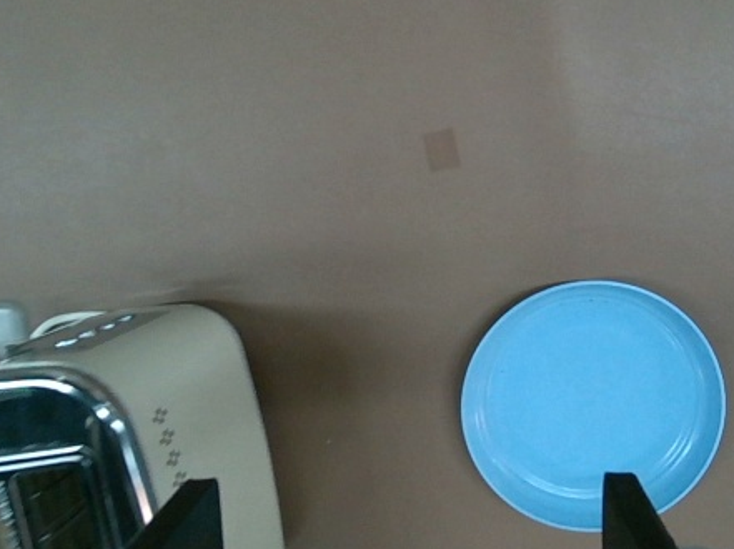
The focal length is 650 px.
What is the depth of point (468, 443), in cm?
49.2
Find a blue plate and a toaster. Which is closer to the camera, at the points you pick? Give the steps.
Blue plate: pixel (595, 380), depth ~ 49.9 cm
Toaster: pixel (55, 448), depth ~ 33.3 cm
Depths: 33.3 < 49.9
Answer: toaster
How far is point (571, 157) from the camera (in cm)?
48.5
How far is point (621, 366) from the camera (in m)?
0.496
